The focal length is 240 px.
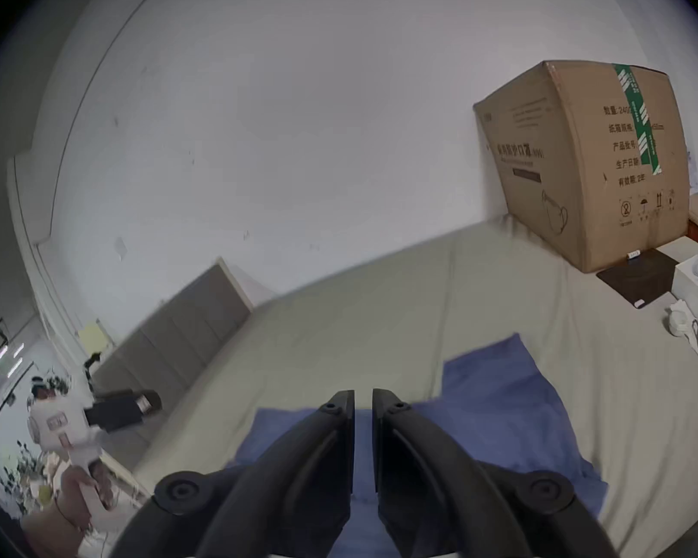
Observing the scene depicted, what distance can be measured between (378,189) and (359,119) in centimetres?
32.3

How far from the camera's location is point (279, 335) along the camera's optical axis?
3.020ft

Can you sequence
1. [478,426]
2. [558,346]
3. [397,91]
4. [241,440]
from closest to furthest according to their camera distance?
[478,426] < [558,346] < [241,440] < [397,91]

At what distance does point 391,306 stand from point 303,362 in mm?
313

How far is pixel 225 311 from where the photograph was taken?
4.095 ft

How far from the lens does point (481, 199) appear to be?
0.947m

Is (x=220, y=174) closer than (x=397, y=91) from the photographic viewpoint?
No

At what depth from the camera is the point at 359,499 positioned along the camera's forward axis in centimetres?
27.4

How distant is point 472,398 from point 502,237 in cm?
64.1

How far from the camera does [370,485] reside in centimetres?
29.1

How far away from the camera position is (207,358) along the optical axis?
1045 millimetres

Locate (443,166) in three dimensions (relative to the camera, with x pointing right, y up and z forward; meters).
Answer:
(0.394, 0.485, 0.924)

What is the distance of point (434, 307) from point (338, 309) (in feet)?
1.225

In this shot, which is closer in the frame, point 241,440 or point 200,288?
point 241,440

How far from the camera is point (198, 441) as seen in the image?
54.3 centimetres

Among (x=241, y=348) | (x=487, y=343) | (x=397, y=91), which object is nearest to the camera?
(x=487, y=343)

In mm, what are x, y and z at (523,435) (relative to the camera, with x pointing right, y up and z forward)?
(245, -218, 237)

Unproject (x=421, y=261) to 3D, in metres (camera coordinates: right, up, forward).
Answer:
(0.273, 0.068, 0.895)

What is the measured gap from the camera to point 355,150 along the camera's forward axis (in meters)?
0.971

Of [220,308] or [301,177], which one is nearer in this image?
[301,177]

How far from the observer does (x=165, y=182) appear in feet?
3.964

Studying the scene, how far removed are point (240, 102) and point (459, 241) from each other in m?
1.210

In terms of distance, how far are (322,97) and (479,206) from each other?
0.844 m
